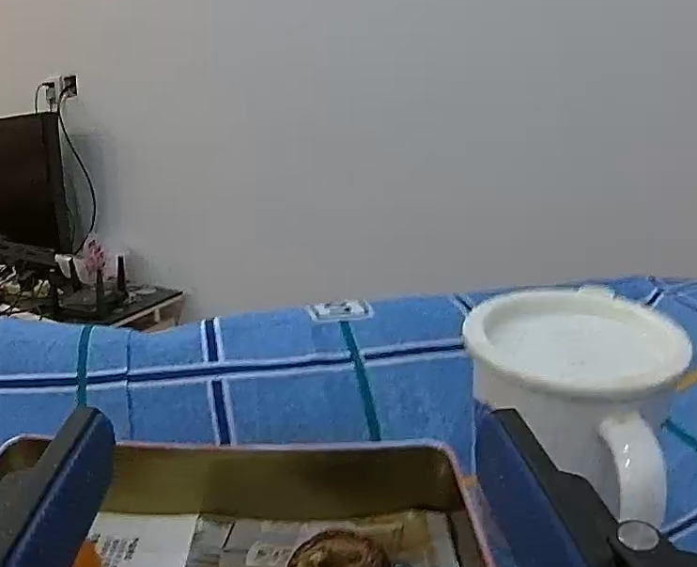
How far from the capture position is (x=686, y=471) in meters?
0.246

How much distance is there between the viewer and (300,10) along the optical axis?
122.0 centimetres

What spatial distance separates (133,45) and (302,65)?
0.564m

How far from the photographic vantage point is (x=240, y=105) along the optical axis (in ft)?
4.466

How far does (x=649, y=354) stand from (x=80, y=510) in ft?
0.693

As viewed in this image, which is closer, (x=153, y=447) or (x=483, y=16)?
(x=153, y=447)

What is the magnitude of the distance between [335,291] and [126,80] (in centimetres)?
86.4

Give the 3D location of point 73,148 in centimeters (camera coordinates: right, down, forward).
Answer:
(-87.1, -43.1, 165.7)

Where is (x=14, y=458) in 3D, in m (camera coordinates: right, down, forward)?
(-0.150, 0.082, 0.223)

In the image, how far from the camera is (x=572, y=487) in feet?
0.299

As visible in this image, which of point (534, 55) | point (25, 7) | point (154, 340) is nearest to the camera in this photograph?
point (154, 340)

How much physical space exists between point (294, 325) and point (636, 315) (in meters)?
0.188

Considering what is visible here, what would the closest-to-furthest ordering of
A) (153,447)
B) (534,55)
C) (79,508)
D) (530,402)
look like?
1. (79,508)
2. (530,402)
3. (153,447)
4. (534,55)

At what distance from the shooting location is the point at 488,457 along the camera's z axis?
0.114 meters

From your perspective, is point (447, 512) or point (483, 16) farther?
point (483, 16)

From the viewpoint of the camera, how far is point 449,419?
1.002 feet

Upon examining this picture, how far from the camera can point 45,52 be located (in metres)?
1.637

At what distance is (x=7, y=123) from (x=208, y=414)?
1754 millimetres

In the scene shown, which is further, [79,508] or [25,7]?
[25,7]

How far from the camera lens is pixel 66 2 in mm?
1539

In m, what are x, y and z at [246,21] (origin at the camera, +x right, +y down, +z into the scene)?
(-0.238, -0.637, 1.285)

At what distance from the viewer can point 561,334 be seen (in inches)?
9.44

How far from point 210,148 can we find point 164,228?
292mm
